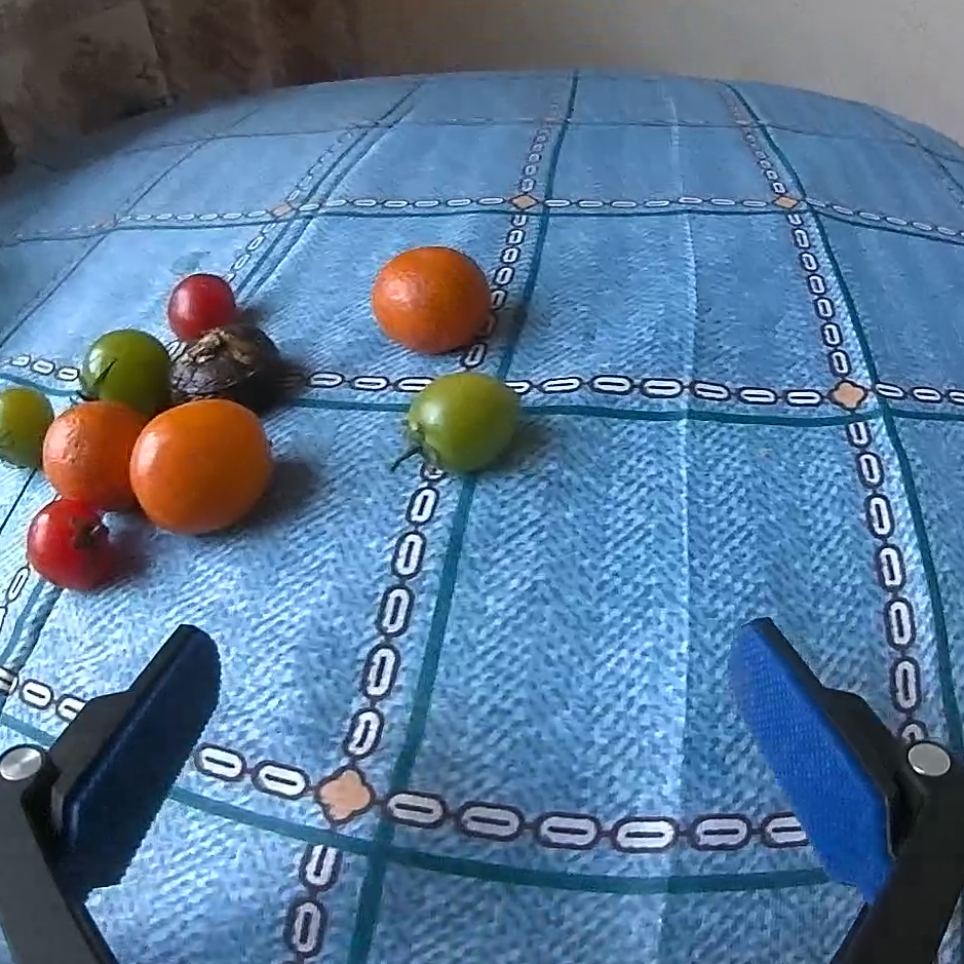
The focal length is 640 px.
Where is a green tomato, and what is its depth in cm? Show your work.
Location: (464, 421)
Opposite edges: (433, 461), (494, 378)
Apparent size = √((494 − 433)² + (461 − 378)²) = 103 px
Real size ≈ 2.8 cm
Depth = focal length × real size / apparent size = 640 × 2.8 / 103 = 17.4 cm
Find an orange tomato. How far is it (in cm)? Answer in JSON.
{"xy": [87, 439], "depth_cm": 16.4}
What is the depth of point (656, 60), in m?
0.93
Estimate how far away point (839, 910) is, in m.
0.09
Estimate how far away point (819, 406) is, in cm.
18.0
